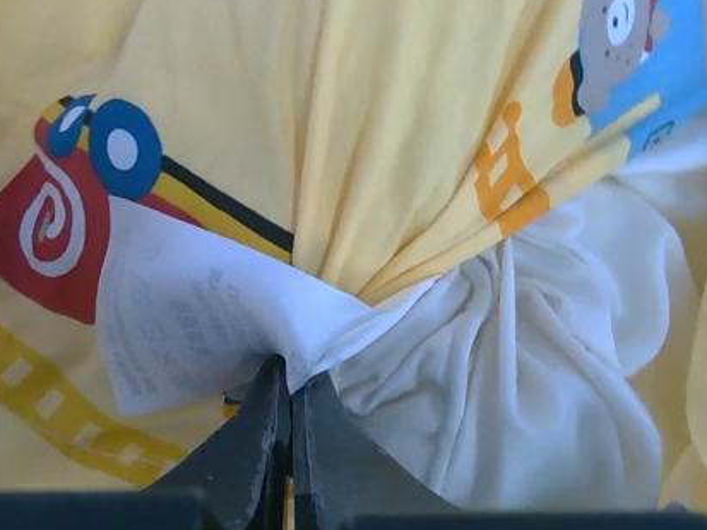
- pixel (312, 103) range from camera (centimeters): 12.4
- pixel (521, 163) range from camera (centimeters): 14.6
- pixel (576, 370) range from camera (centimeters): 16.3
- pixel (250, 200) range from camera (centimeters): 12.8
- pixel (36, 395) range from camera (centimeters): 14.0
